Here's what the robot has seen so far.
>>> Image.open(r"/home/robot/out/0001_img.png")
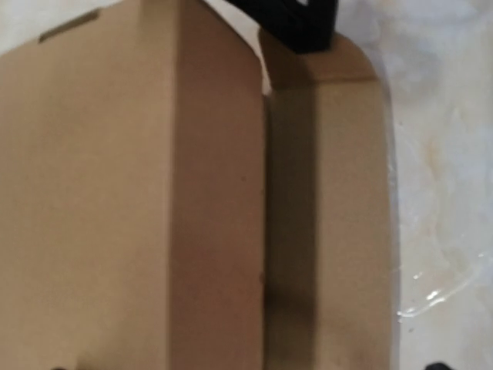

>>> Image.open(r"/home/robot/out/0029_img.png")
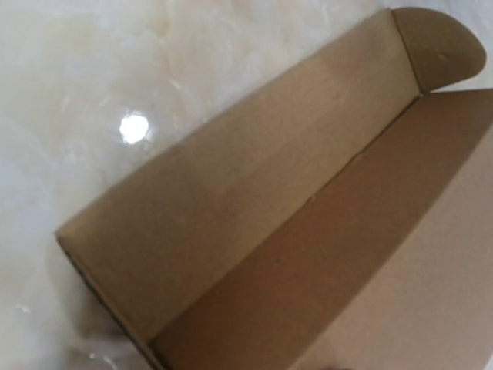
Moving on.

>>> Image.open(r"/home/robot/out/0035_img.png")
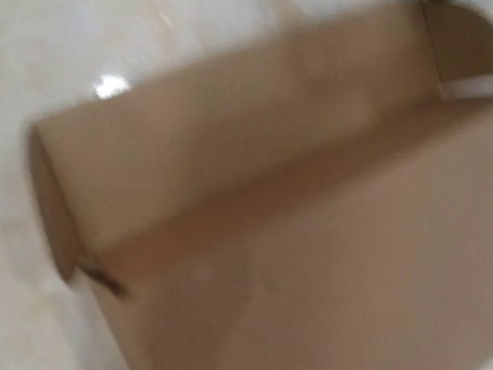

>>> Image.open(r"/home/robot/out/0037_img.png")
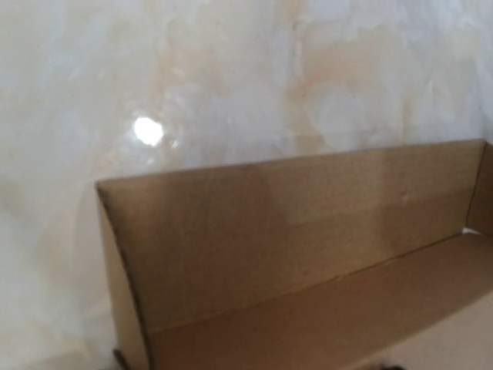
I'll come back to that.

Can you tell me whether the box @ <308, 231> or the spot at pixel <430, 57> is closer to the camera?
the box @ <308, 231>
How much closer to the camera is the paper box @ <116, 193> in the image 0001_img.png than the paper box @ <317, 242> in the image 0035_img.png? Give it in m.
0.055 metres
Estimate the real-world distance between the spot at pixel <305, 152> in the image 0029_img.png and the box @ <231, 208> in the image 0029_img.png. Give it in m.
0.038 metres
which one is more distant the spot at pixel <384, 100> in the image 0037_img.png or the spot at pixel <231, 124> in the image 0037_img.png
the spot at pixel <384, 100> in the image 0037_img.png
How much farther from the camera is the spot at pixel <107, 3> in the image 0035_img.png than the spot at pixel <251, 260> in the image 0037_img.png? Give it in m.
0.046 metres
